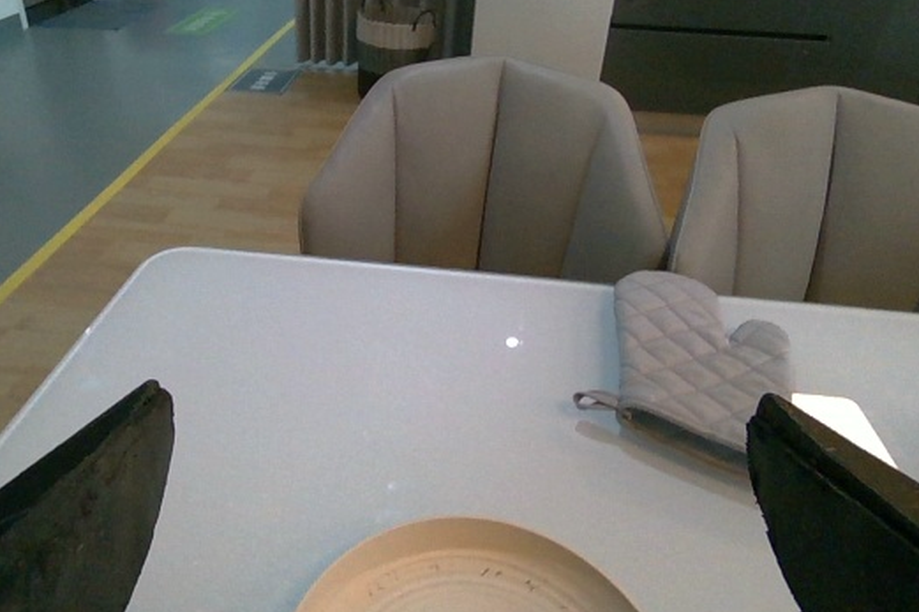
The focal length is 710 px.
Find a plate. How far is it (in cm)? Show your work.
Location: (473, 607)
Edge pixels: (306, 597), (625, 597)
Size in pixels = 625 - 306 = 319 px
Physical size ≈ 19.2 cm
Distance = focal length × physical size / size in pixels = 710 × 19.2 / 319 = 42.7 cm
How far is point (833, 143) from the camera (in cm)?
83.6
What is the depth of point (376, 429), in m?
0.587
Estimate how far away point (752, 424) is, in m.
0.100
